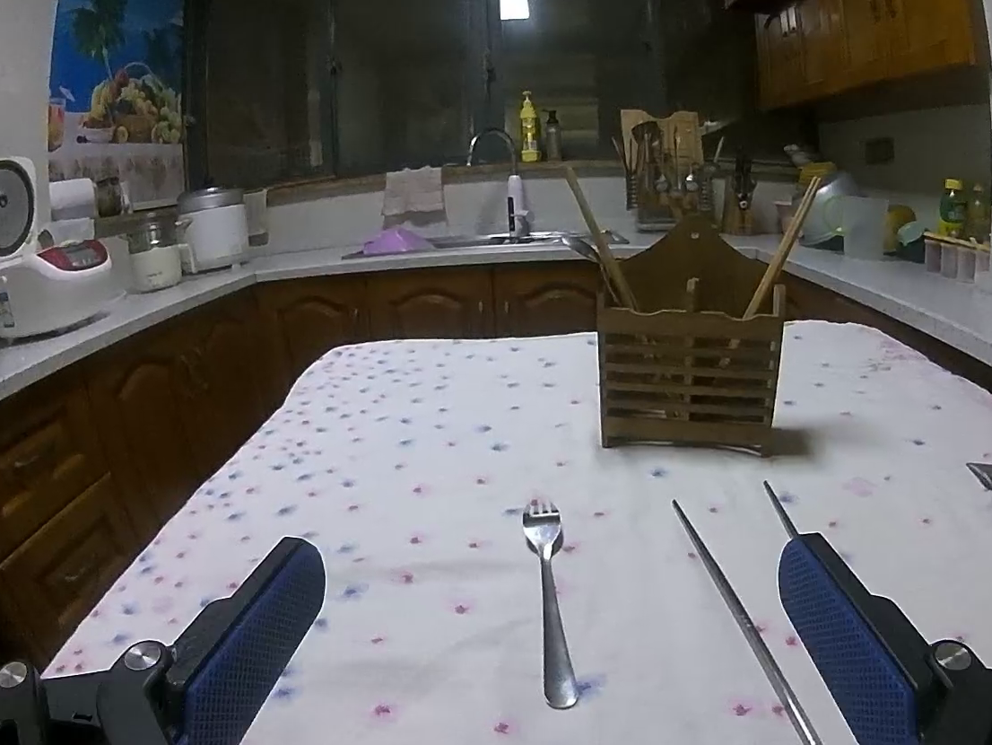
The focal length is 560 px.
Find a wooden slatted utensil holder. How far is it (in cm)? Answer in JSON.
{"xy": [685, 369], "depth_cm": 41.8}
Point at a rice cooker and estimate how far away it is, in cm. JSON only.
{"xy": [212, 223], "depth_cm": 150.4}
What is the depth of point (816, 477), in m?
0.380
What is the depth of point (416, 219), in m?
1.894
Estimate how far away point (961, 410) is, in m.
0.461
